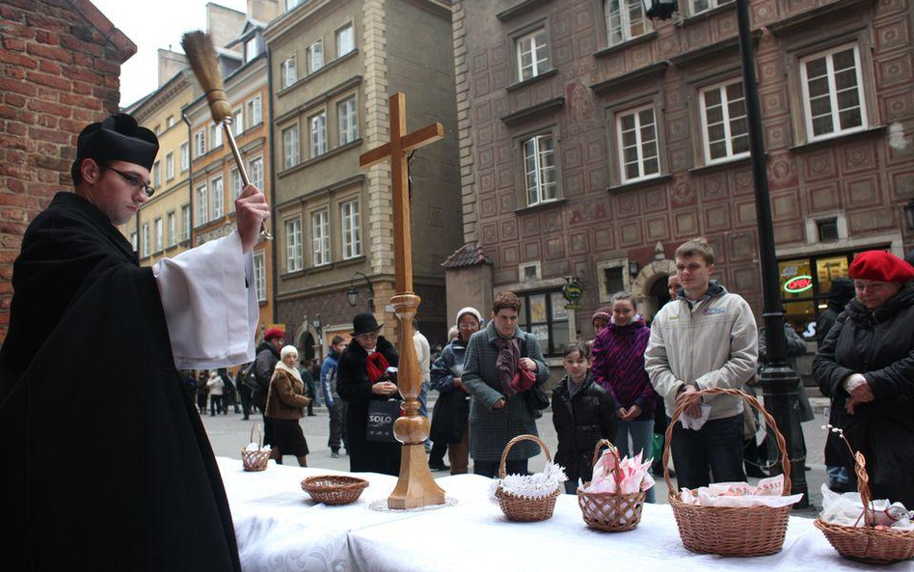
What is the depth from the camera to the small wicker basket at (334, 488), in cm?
314.3
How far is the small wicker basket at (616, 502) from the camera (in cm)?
238.1
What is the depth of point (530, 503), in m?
2.607
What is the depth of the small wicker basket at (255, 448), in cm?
431.2
